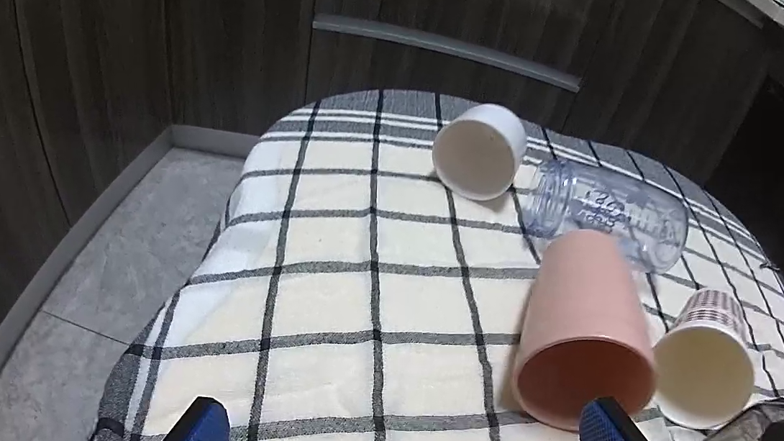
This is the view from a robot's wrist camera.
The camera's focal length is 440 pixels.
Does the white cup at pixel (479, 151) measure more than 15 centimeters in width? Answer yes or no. No
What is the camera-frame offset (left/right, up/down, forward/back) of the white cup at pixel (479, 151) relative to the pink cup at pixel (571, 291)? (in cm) Left by 2.7 centimeters, then up by 10.4 centimeters, then forward by 11.3 centimeters
